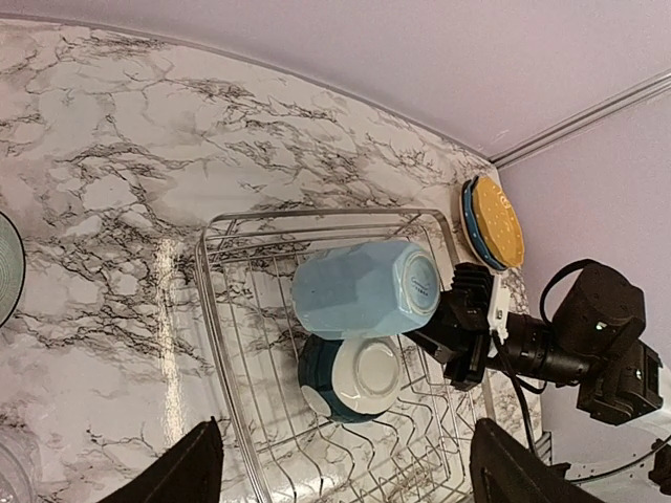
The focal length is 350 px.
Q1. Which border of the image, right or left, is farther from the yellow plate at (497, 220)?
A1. left

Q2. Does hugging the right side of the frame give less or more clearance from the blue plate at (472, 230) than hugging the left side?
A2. less

